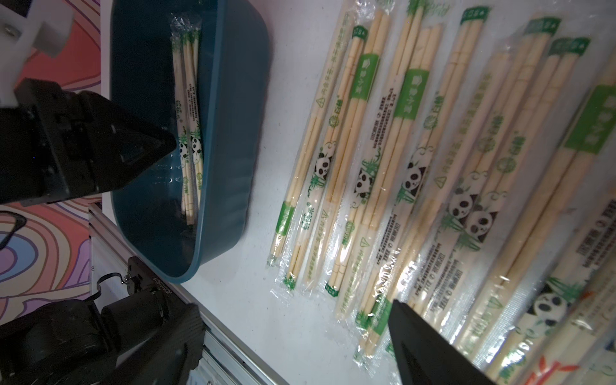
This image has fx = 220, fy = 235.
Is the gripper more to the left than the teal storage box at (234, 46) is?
No
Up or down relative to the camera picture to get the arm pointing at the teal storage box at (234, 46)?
Nudge it up.
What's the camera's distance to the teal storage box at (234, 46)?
It's 15.1 centimeters away.
